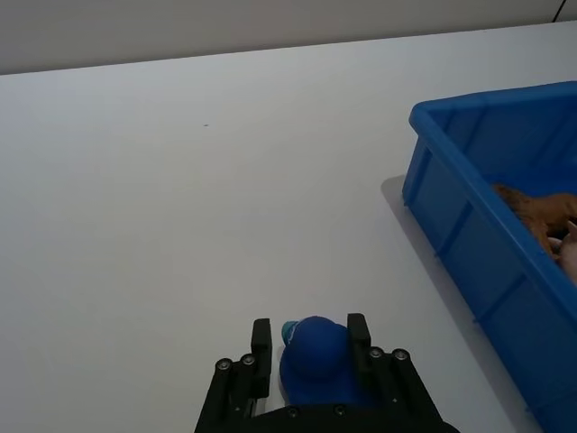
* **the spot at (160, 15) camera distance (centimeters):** 36
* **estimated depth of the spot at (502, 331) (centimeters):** 17
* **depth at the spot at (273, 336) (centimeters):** 19
